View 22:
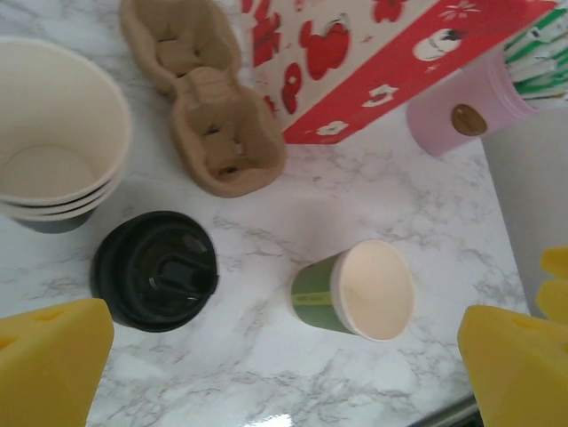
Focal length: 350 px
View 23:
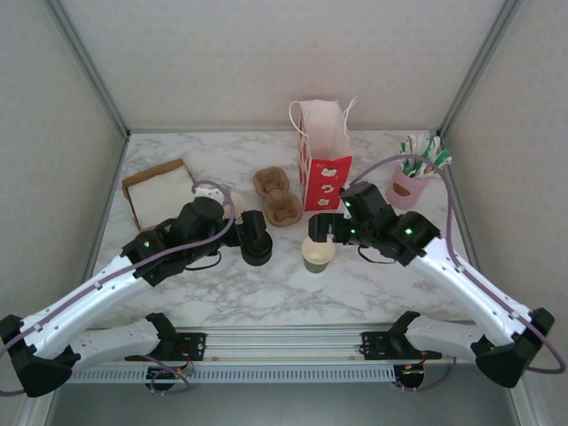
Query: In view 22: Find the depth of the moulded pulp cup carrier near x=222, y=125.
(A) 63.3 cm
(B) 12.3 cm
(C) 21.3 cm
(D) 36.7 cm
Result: D
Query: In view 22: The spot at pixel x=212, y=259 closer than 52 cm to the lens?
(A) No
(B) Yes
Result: B
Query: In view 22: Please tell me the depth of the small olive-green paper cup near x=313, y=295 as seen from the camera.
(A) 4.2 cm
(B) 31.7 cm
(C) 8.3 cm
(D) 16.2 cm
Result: B
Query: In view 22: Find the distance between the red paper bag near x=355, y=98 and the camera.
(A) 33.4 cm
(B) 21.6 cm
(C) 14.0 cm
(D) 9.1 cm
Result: A
